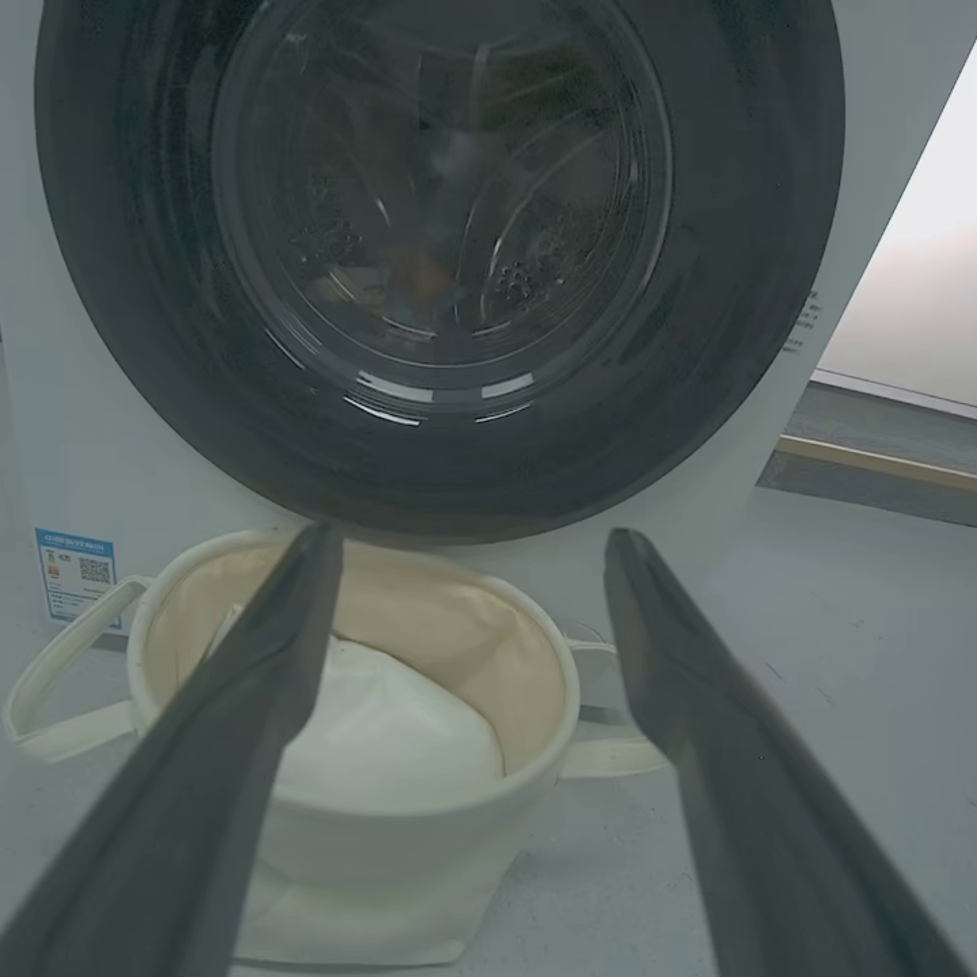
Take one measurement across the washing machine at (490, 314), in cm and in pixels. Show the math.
Actual size ≈ 60.3 cm
Edges: (0, 314), (839, 314)
Size in the image = 839 - 0 = 839 px
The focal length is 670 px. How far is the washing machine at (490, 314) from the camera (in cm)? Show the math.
Distance from the camera = focal length × actual size / size in the image = 670 × 60.3 / 839 = 48.2 cm
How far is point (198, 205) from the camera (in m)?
0.436
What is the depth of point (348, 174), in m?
0.464
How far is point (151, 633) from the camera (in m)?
0.451
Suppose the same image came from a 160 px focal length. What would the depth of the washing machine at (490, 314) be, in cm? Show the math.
Distance from the camera = focal length × actual size / size in the image = 160 × 60.3 / 839 = 11.5 cm
